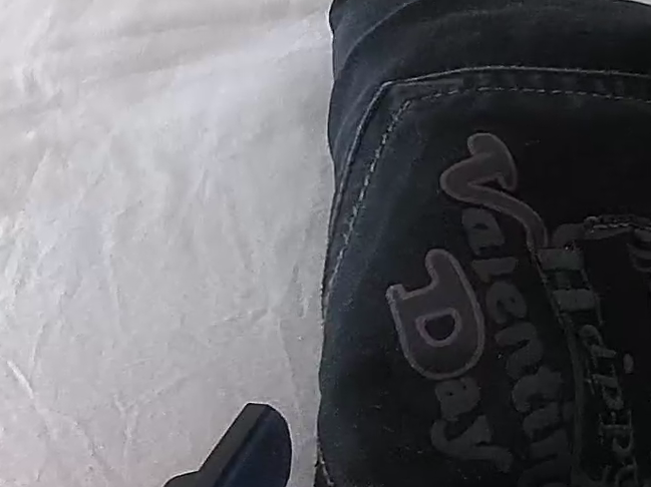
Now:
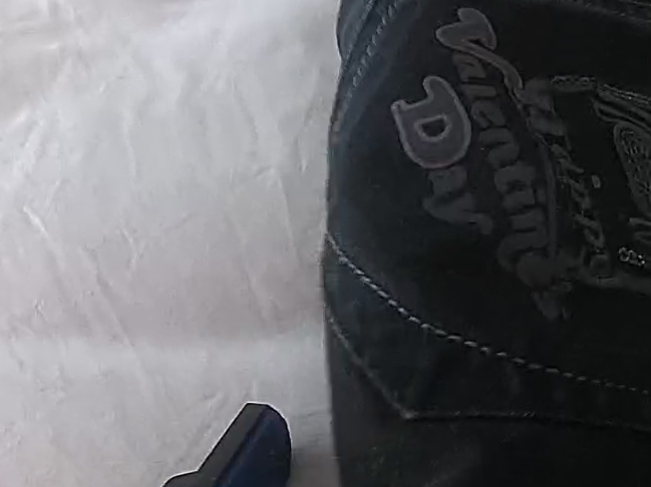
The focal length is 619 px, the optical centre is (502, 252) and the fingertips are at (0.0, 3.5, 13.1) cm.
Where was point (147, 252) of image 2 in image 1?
[142, 424]
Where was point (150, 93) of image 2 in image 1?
[133, 203]
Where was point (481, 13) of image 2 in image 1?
[498, 138]
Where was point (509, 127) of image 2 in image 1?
[531, 317]
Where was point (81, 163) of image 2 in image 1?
[63, 302]
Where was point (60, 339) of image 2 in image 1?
out of view
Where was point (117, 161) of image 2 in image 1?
[101, 301]
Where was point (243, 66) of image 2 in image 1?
[233, 162]
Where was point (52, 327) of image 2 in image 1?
out of view
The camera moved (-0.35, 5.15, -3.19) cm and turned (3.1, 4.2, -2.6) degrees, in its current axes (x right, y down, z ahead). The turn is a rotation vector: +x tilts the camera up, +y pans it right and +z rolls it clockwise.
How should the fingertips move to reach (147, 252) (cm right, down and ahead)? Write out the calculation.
In image 1: (142, 424)
Lens distortion: too large to triangulate
Estimated depth ≈ 17.4 cm
Right of the camera ≈ -11.3 cm
Down from the camera ≈ 0.0 cm
Offset = (right, down, depth) - fingertips = (-11.3, 0.0, 17.4) - (0.0, 3.5, 13.1) = (-11.3, -3.5, 4.3) cm
Is that point where the fingertips would close? no
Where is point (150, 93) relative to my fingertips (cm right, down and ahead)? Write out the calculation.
In image 1: (133, 203)
Lens distortion: too large to triangulate
Estimated depth ≈ 21.5 cm
Right of the camera ≈ -14.2 cm
Down from the camera ≈ -6.4 cm
Offset = (right, down, depth) - fingertips = (-14.2, -6.4, 21.5) - (0.0, 3.5, 13.1) = (-14.2, -9.9, 8.4) cm
Is that point where the fingertips would close? no
